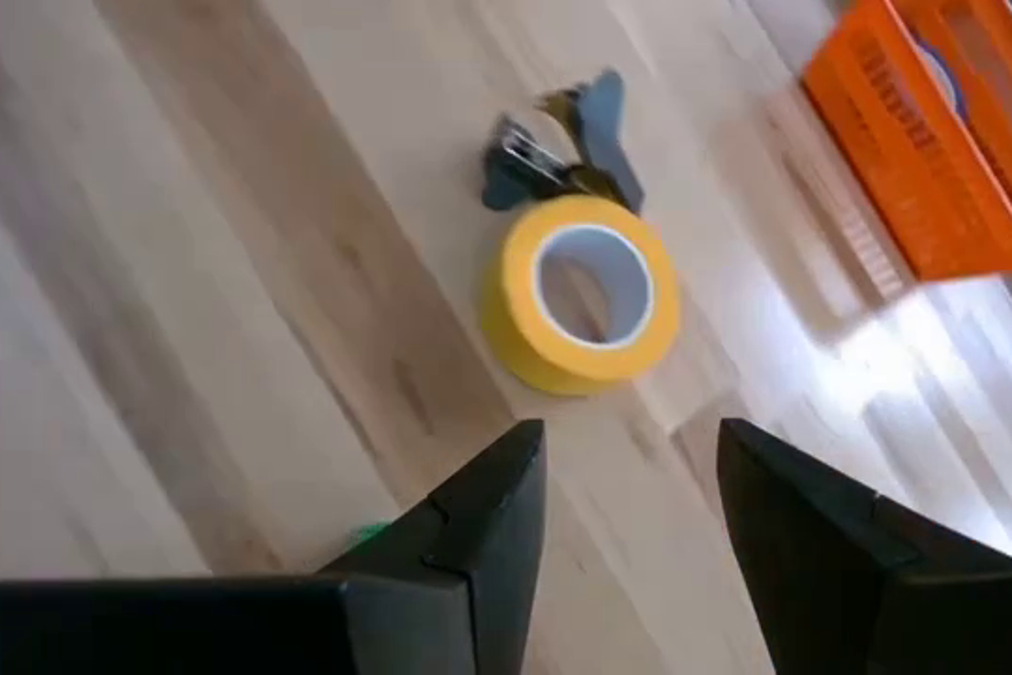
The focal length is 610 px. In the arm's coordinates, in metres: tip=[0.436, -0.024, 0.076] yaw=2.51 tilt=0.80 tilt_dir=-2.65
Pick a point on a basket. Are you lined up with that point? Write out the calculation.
Basket: at (977, 162)
Where the gripper would land, going straight down: (506, 488)
Gap right in the picture ~ 0.186 m
Gap up in the picture ~ 0.139 m
Picture right, in the arm's axes = (cos(yaw), sin(yaw)) = (cos(2.51), sin(2.51)) = (-0.807, 0.590)
Picture up, in the arm's axes = (-sin(yaw), cos(yaw)) = (-0.590, -0.807)
Move = gap right * picture right + gap up * picture up = 0.186 * (-0.807, 0.590) + 0.139 * (-0.590, -0.807) = (-0.232, -0.002) m
Goal = tip + move = (0.436, -0.024) + (-0.232, -0.002) = (0.204, -0.026) m
Length of the move = sqrt((-0.232)**2 + (-0.002)**2) = 0.232 m
Lined up (within 0.02 m)? 0.232 >= 0.02, so no
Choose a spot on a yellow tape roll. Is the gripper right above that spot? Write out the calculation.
Yellow tape roll: at (578, 227)
Where the gripper would land, going straight down: (506, 488)
Gap right in the picture ~ 0.012 m
Gap up in the picture ~ 0.078 m
Picture right, in the arm's axes = (cos(yaw), sin(yaw)) = (cos(2.51), sin(2.51)) = (-0.807, 0.590)
Picture up, in the arm's axes = (-sin(yaw), cos(yaw)) = (-0.590, -0.807)
Move = gap right * picture right + gap up * picture up = 0.012 * (-0.807, 0.590) + 0.078 * (-0.590, -0.807) = (-0.056, -0.056) m
Goal = tip + move = (0.436, -0.024) + (-0.056, -0.056) = (0.380, -0.080) m
Length of the move = sqrt((-0.056)**2 + (-0.056)**2) = 0.079 m
Lined up (within 0.02 m)? 0.079 >= 0.02, so no
